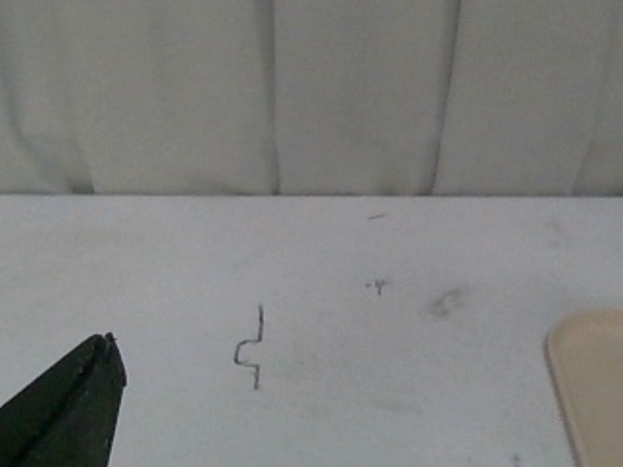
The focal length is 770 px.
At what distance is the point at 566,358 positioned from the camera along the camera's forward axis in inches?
17.88

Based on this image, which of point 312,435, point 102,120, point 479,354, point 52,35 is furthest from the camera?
point 102,120

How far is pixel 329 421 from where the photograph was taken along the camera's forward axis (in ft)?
1.378

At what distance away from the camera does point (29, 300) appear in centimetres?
50.5

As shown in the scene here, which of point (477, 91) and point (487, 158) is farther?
point (487, 158)

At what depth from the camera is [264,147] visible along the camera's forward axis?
54.8cm

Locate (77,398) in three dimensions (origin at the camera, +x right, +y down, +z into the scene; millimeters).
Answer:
(-26, 18, 89)

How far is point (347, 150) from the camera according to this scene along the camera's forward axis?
0.549 metres

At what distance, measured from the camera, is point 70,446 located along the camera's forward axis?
0.289 feet

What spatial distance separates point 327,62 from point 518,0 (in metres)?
0.126

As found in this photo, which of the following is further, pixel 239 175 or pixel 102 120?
pixel 239 175

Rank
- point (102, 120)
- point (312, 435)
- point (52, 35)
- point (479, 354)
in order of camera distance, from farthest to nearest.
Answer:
point (102, 120) > point (52, 35) > point (479, 354) > point (312, 435)

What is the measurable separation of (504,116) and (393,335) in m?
0.175

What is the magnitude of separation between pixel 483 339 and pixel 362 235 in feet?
0.424

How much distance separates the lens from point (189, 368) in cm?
45.3

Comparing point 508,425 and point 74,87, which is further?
point 74,87

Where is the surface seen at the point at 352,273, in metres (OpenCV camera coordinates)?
(0.028, 0.027, 0.522)

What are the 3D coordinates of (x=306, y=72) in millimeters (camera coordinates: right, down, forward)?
(-3, -106, 498)

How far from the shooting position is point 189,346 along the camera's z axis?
1.531 ft

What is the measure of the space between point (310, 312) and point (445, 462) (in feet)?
0.442

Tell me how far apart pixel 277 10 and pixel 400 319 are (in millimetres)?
207

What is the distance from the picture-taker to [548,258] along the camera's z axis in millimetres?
534

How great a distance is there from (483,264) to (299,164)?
149mm
